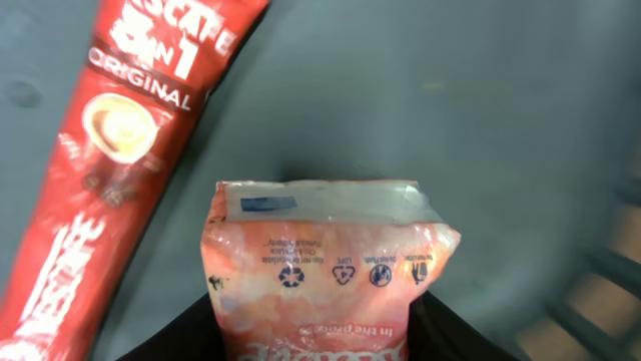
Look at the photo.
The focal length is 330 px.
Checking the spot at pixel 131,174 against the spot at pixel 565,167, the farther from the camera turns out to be the spot at pixel 565,167.
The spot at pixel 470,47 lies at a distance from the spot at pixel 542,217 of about 3 inches.
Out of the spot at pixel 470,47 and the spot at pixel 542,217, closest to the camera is the spot at pixel 470,47.
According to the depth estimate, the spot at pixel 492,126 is 4 inches from the camera.
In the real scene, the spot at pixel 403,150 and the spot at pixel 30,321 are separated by 5 inches, point to point.
